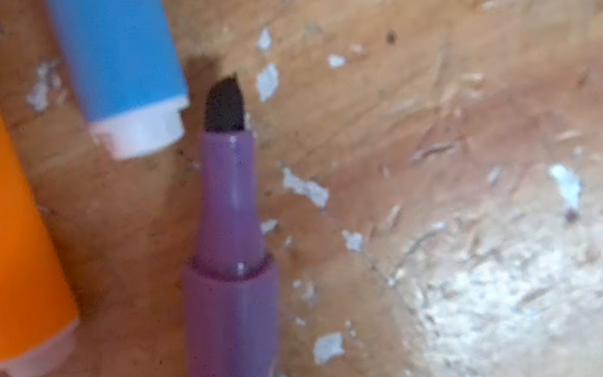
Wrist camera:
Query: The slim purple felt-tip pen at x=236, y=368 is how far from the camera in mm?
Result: About 76 mm
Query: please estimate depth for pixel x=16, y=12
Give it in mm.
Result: About 75 mm
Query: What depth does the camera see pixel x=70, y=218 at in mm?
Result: About 82 mm
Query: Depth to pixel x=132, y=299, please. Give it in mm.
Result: About 86 mm
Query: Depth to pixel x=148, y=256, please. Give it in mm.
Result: About 84 mm
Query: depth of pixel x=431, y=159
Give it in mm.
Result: About 84 mm
